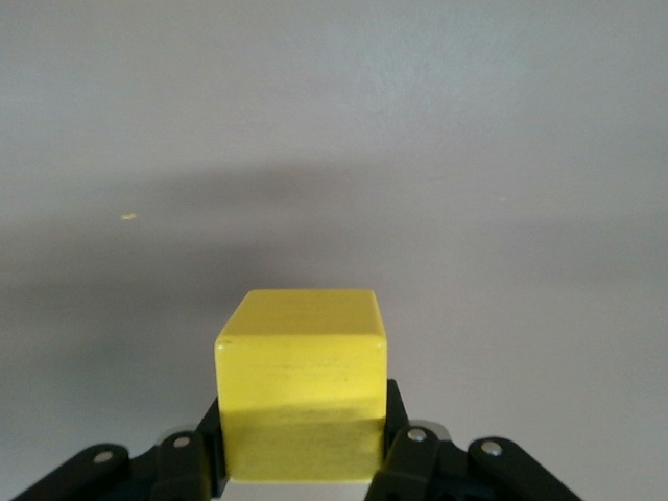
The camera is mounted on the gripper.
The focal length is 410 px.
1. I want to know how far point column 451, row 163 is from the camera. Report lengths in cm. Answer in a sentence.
In camera coordinates, point column 451, row 163 has a depth of 31.5 centimeters.
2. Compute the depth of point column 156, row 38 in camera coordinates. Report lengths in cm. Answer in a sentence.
The range from the camera to point column 156, row 38 is 29.2 centimeters.
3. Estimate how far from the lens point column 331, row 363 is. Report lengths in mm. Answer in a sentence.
Relative to the camera, point column 331, row 363 sits at a depth of 115 millimeters.
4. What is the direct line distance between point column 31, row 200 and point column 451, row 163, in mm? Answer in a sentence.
The straight-line distance between point column 31, row 200 and point column 451, row 163 is 344 millimeters.
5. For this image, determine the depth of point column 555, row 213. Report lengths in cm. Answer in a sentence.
Along the camera's viewing axis, point column 555, row 213 is 32.5 centimeters out.
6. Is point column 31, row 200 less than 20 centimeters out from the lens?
nope
